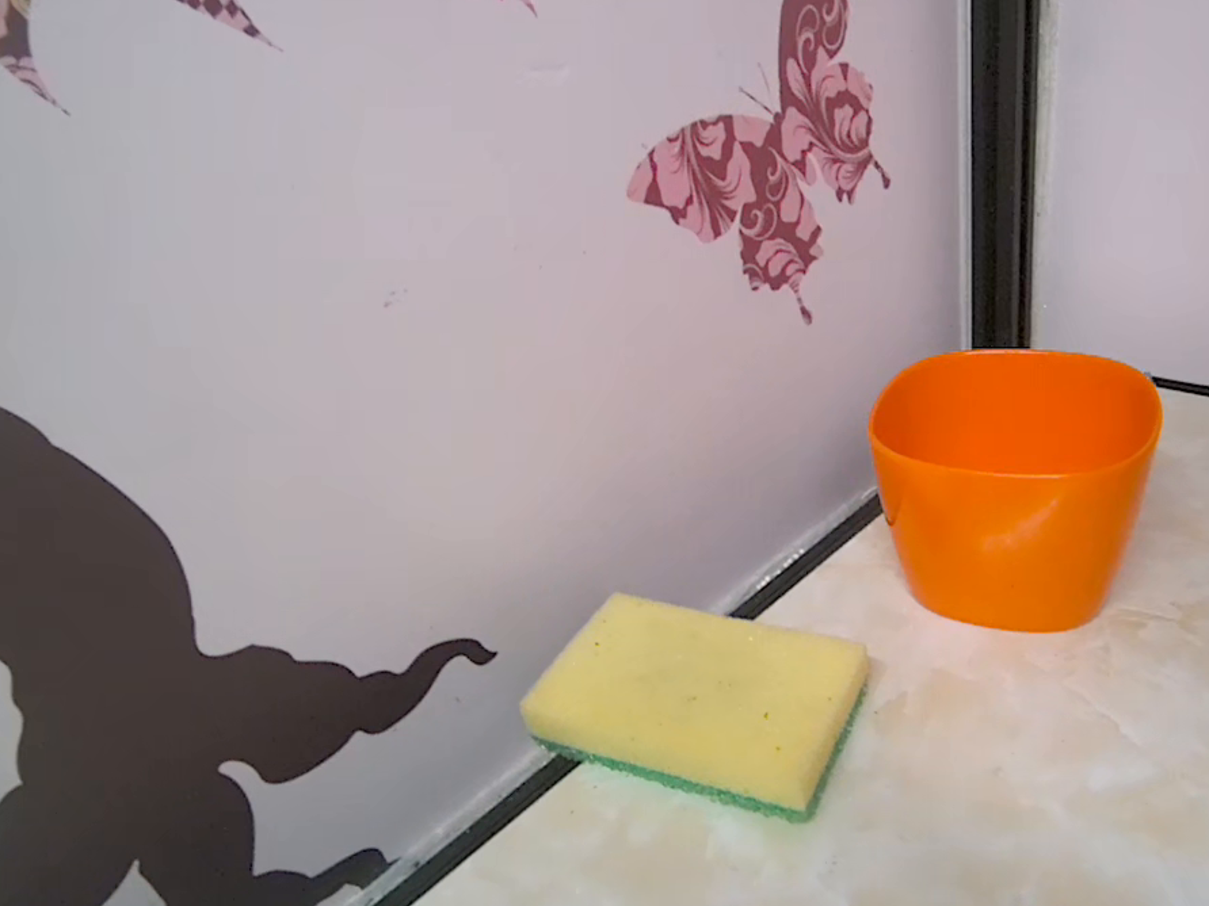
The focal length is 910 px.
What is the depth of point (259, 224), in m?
0.279
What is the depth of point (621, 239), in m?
0.386
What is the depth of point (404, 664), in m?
0.352
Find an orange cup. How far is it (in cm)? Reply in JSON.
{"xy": [1014, 438], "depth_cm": 42.3}
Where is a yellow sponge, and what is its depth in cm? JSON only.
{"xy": [716, 703], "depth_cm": 32.1}
